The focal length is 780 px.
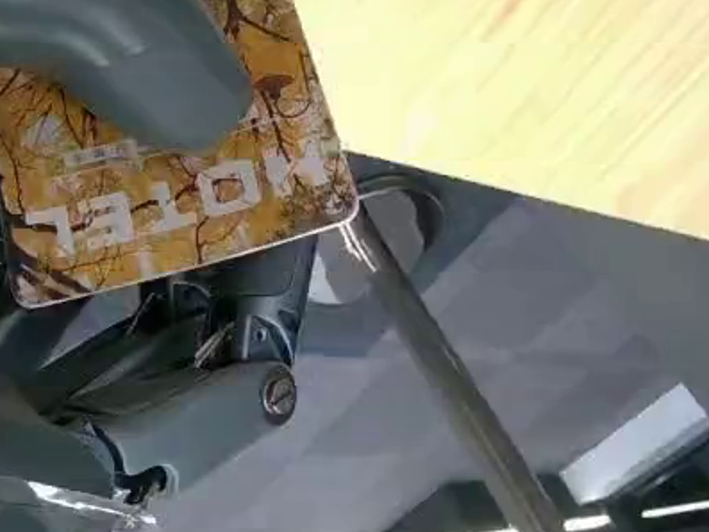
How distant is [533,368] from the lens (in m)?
2.50

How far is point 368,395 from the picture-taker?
214.4cm

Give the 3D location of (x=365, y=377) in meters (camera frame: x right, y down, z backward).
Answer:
(0.018, 0.287, -2.053)

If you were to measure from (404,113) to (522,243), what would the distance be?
5.412 ft

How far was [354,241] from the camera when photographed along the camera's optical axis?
154.9 centimetres

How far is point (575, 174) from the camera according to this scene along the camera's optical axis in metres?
0.38

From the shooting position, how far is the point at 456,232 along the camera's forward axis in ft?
5.79

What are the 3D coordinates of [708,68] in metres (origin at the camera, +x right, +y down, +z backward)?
(0.150, -0.086, -0.357)

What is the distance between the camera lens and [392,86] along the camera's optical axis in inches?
10.92

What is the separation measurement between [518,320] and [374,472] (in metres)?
0.75

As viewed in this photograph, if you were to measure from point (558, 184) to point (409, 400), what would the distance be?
193.9 centimetres

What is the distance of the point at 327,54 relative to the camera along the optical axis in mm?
252

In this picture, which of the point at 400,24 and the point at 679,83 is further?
the point at 679,83

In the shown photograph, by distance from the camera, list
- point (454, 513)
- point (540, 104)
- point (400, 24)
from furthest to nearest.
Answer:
point (454, 513) > point (540, 104) > point (400, 24)

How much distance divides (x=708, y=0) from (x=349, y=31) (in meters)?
0.16

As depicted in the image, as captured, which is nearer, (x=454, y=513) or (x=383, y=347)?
(x=383, y=347)

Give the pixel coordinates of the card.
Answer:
[195,200]

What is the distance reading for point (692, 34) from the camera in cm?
33.4
